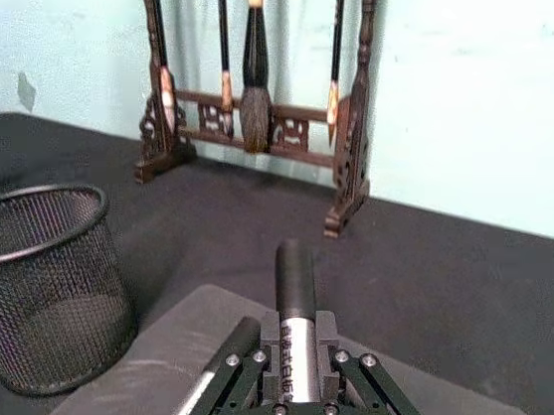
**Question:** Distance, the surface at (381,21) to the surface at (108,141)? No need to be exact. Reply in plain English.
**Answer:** The straight-line distance between the surface at (381,21) and the surface at (108,141) is 45 cm.

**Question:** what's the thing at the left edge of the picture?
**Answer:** it's a black wire mesh basket.

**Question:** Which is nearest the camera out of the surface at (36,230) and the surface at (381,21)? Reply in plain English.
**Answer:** Weighing the surface at (36,230) against the surface at (381,21) for camera distance, the nearer is the surface at (36,230).

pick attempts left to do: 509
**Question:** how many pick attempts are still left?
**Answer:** there are 509 pick attempts left.

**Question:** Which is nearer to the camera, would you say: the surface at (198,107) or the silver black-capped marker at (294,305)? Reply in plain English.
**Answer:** From the camera's viewpoint, the closer of the surface at (198,107) and the silver black-capped marker at (294,305) is the silver black-capped marker at (294,305).

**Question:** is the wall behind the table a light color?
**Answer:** yes, the wall is a pale, light color.

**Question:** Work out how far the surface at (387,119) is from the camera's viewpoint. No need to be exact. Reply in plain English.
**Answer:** From the viewpoint of this photo, the surface at (387,119) is 40 cm away.

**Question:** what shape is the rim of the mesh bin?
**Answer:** round, like a circle

